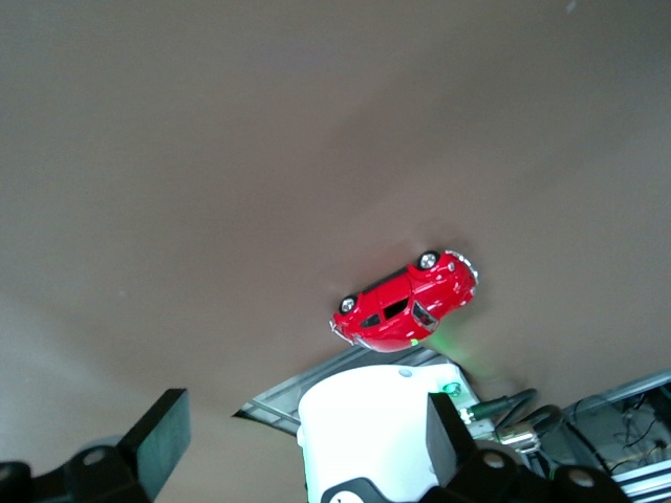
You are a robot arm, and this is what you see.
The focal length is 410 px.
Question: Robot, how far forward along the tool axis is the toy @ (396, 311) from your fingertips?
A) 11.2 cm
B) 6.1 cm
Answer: A) 11.2 cm

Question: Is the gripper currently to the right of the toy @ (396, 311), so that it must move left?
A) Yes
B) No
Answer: B) No

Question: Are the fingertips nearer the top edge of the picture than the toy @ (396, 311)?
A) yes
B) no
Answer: B) no

